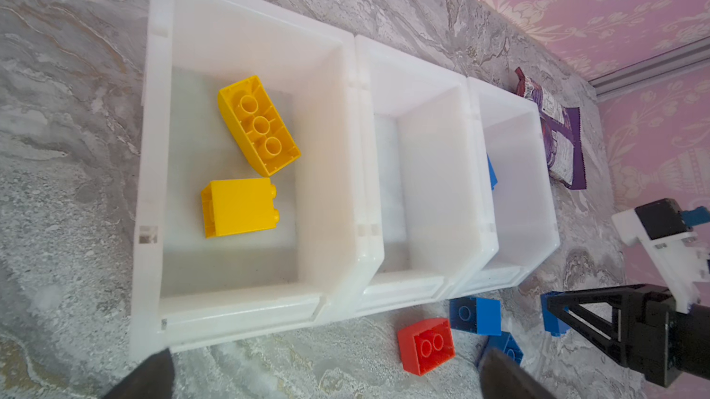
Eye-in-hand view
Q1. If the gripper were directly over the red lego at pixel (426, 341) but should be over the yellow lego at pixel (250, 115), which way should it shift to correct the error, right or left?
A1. left

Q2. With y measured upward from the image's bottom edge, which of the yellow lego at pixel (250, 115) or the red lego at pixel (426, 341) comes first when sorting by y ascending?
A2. the red lego

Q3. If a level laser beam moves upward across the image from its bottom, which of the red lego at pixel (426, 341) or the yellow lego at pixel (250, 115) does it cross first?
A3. the red lego

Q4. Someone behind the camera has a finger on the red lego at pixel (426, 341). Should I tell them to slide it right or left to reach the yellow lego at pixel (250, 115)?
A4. left

